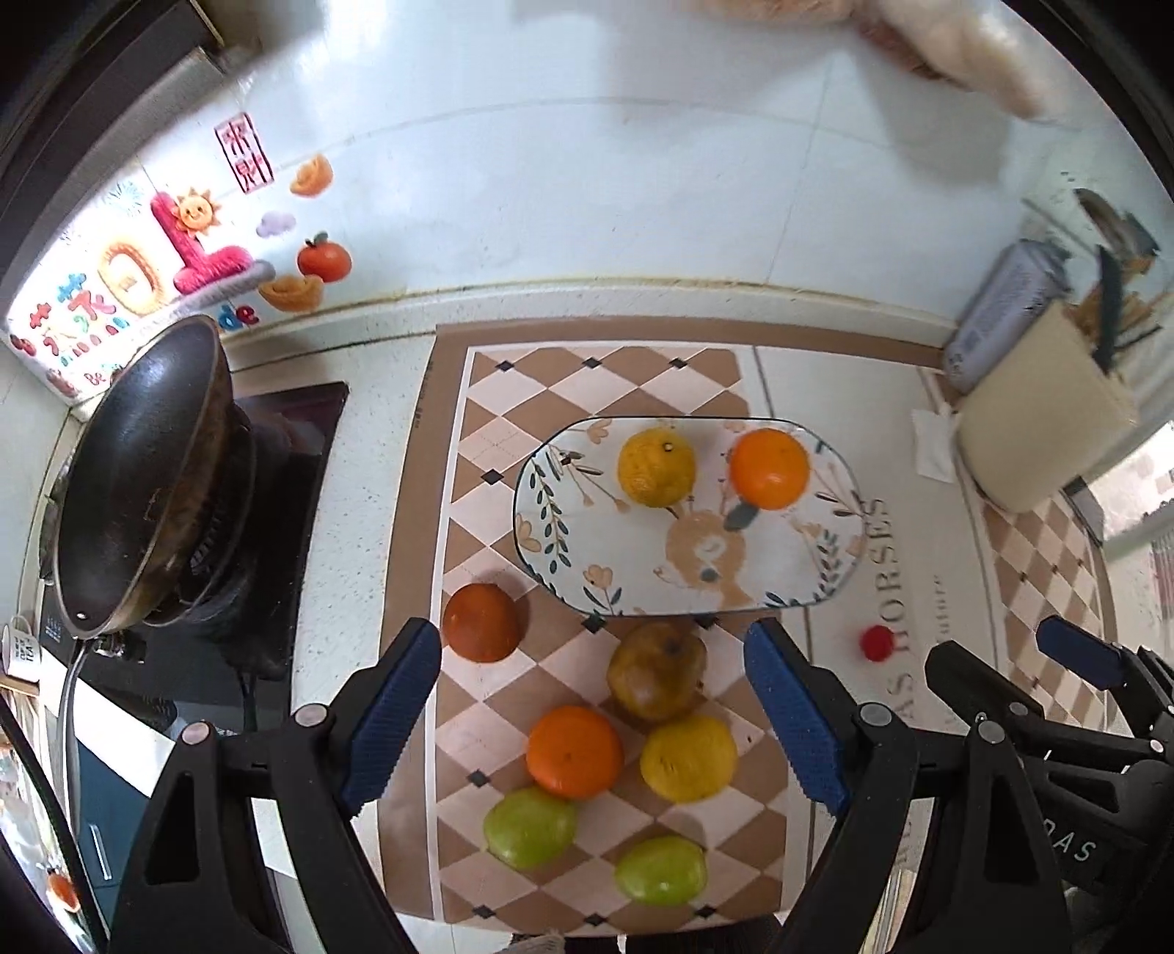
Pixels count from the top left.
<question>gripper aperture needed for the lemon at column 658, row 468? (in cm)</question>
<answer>Approx. 5.6 centimetres</answer>
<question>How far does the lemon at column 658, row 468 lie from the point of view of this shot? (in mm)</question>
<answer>Approx. 310 millimetres</answer>
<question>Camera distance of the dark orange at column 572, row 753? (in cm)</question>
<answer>Approx. 24.2 centimetres</answer>
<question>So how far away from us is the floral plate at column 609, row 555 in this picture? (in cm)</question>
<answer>Approx. 33.4 centimetres</answer>
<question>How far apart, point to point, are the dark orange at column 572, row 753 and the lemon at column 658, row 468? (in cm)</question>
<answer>Approx. 19.6 centimetres</answer>
